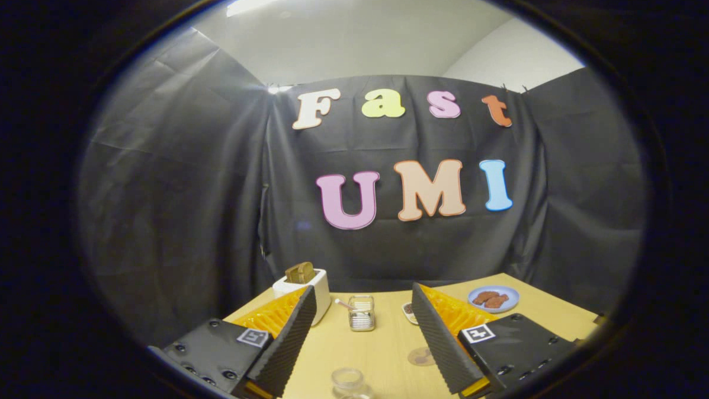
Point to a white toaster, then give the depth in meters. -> (x=321, y=290), 0.513 m
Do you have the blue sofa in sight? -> no
